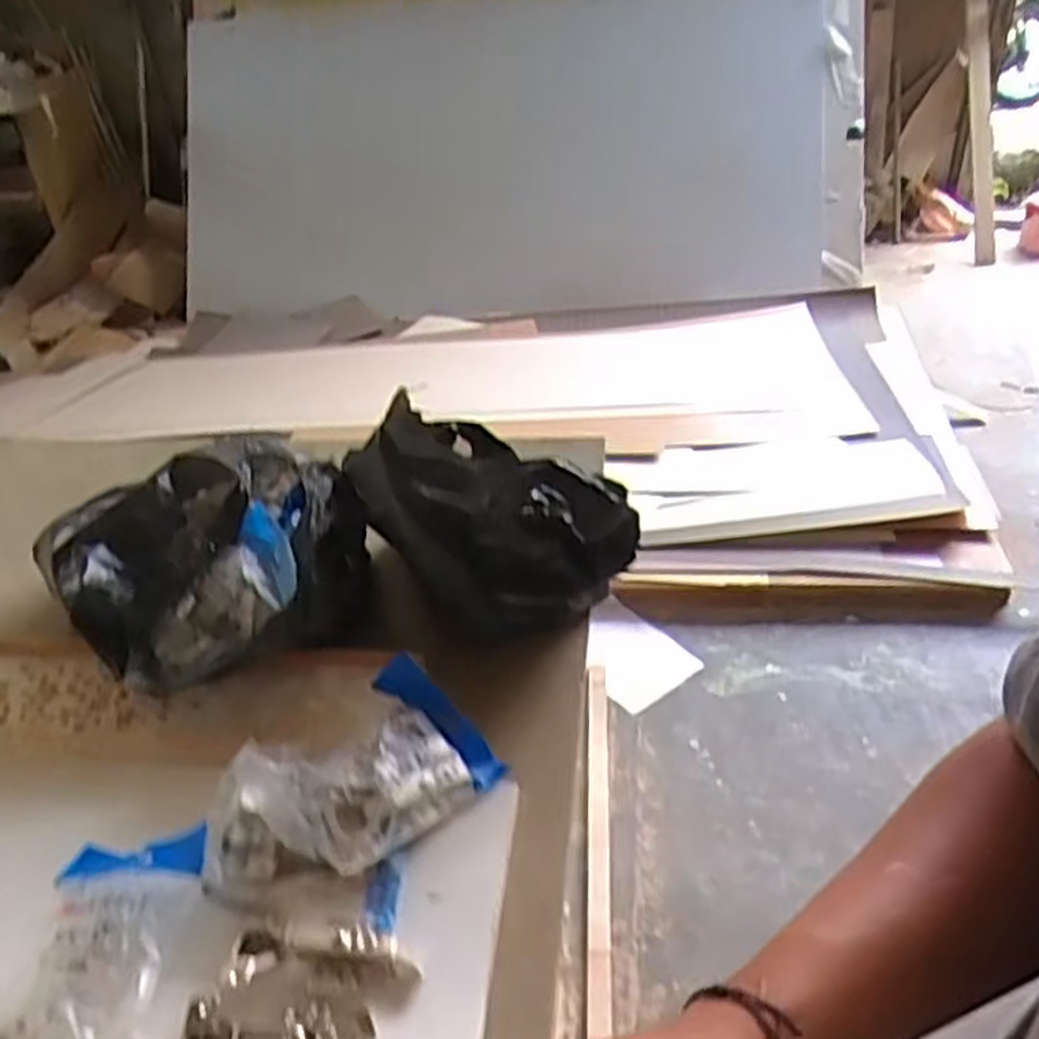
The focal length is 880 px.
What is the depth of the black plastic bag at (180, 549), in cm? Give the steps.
Opposite edges: (63, 611), (364, 510)
True span ~ 29.8 cm
Apparent span = sqrt((364 - 63)**2 + (611 - 510)**2) = 317 px
Distance = focal length * true span / apparent span = 880 * 29.8 / 317 = 82.7 cm
